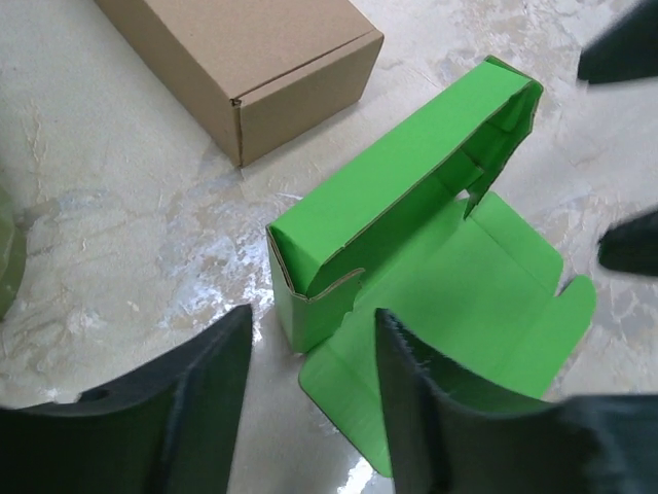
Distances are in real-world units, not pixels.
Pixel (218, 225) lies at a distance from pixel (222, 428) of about 0.123 m.
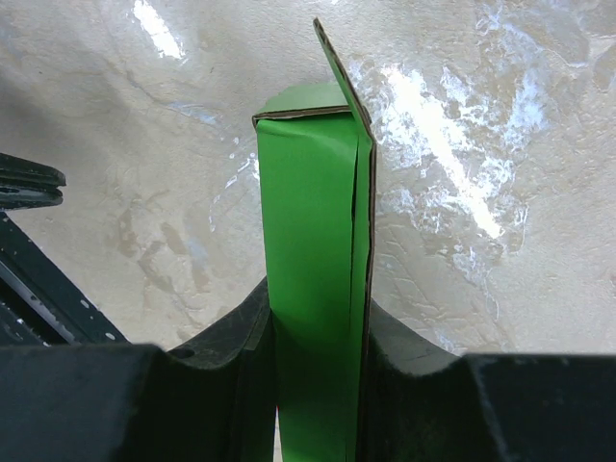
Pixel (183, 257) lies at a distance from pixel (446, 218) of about 0.135 m.
